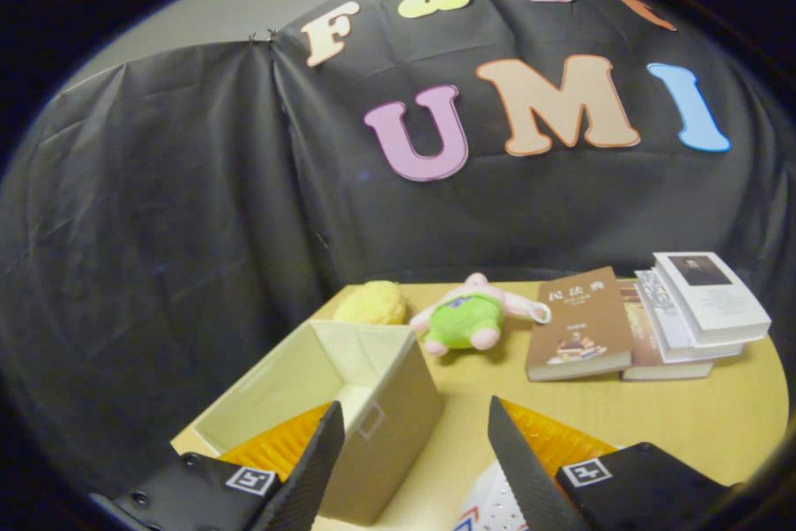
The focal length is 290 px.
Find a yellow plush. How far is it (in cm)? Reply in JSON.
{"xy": [372, 302], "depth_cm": 60.9}
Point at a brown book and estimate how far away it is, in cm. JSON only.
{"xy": [579, 325], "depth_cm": 42.1}
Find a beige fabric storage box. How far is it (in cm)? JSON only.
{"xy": [384, 424], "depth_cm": 27.2}
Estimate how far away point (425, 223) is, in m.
0.898
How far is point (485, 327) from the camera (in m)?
0.447
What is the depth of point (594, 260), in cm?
70.6
